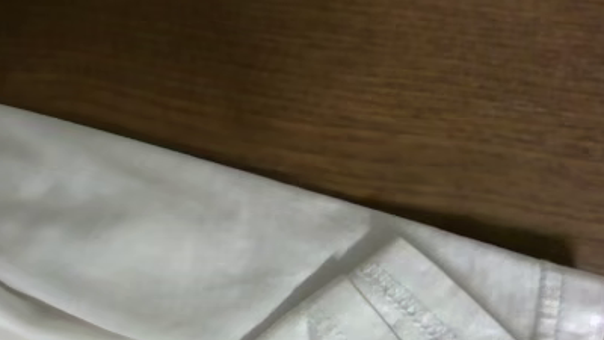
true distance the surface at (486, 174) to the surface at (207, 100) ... 4.3 inches
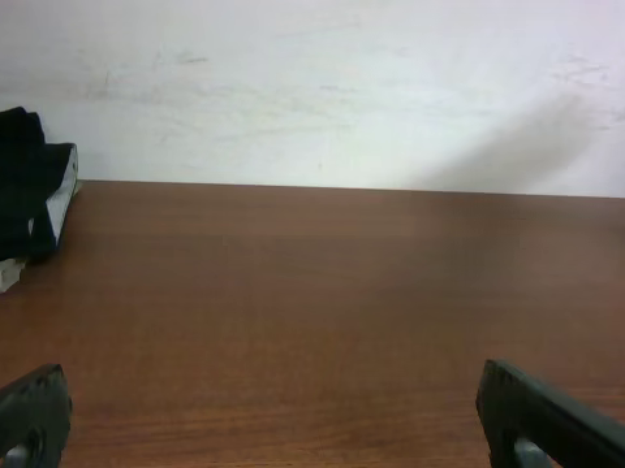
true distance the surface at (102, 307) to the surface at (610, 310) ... 19.4 inches
